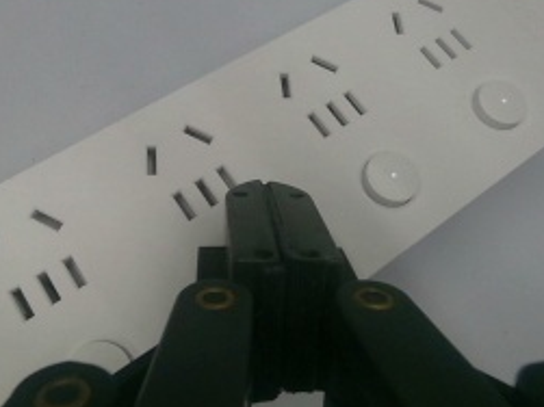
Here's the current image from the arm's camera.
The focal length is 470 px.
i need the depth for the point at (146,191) About 4.3 inches
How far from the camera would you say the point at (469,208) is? About 6.5 inches
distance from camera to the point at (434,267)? About 6.1 inches
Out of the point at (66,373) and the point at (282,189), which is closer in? The point at (66,373)
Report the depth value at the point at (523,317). About 6.2 inches
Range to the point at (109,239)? About 4.1 inches
